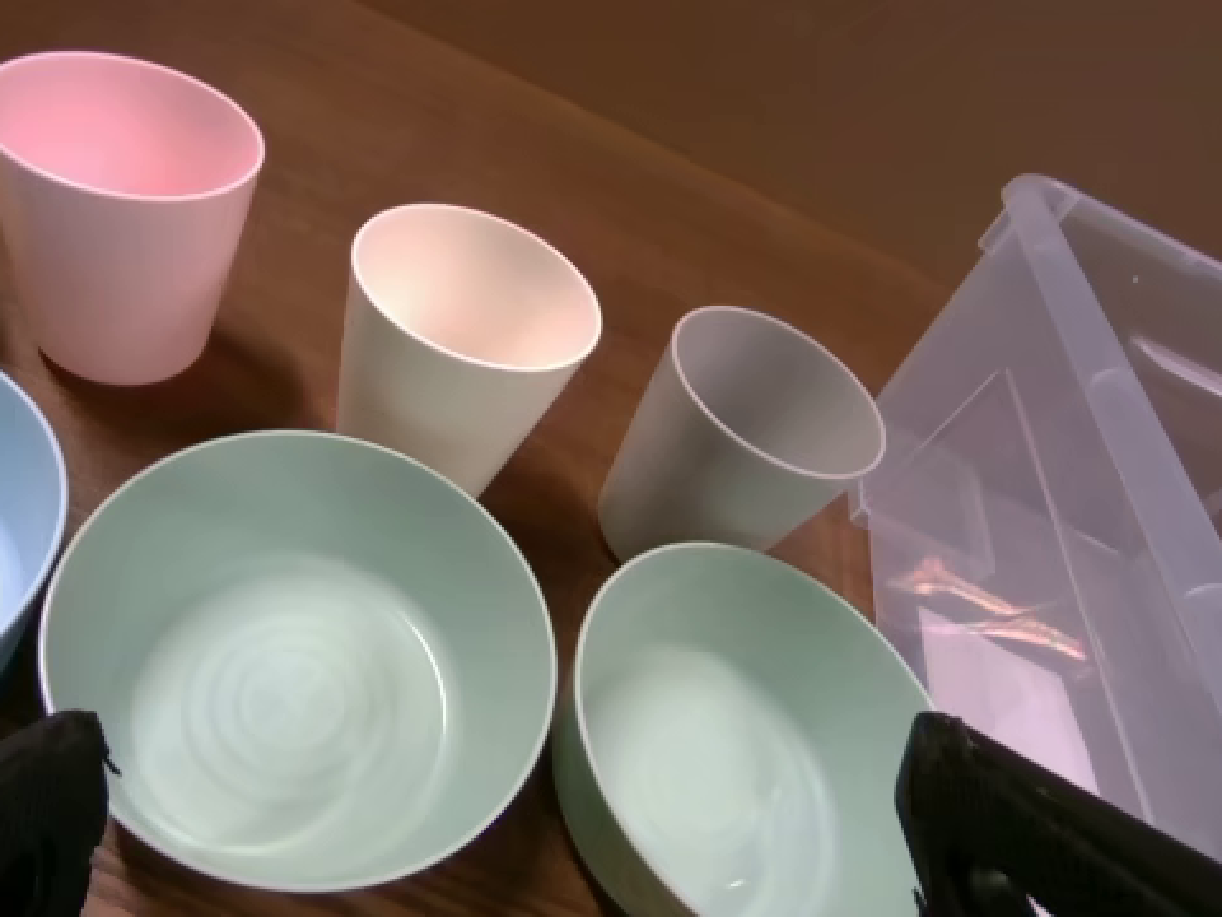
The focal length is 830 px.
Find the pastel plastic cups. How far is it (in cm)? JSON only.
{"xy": [110, 207], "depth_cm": 21.5}
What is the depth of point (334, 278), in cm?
35.8
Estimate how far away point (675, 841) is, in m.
0.239
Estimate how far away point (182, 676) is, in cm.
22.2
